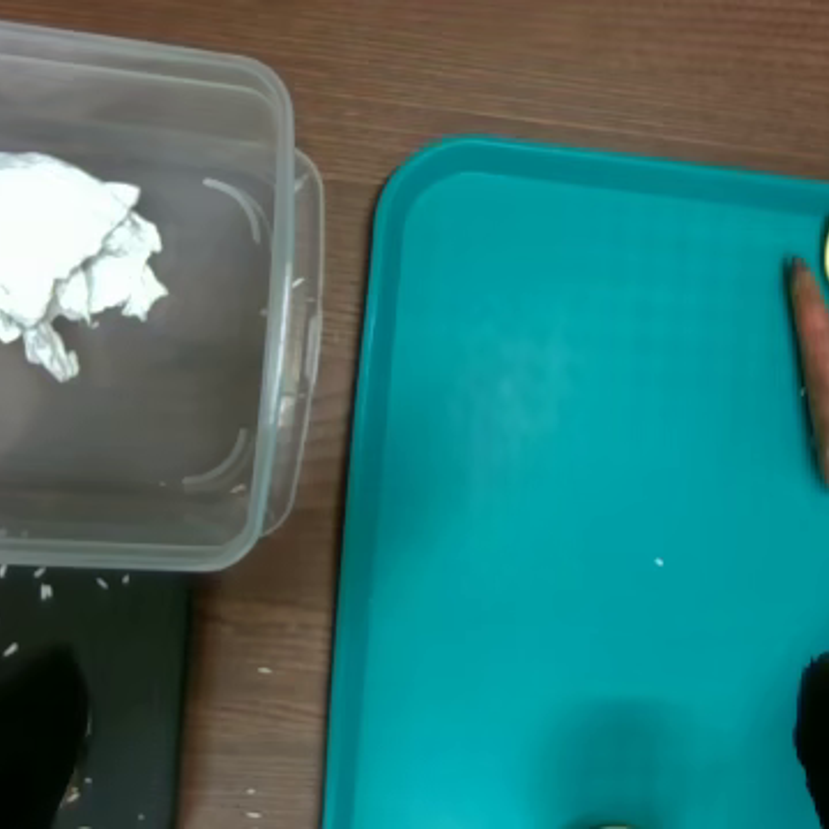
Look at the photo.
Q: Need the left-right offset of the teal tray @ (609,567) wrt the fingertips. (in millimetres) Format: JSON Use signs: + is right.
A: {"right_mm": 85}
Q: Distance from the jaw tips to the teal tray @ (609,567) along the approach axis? (in millimetres) Format: JSON
A: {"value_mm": 243}
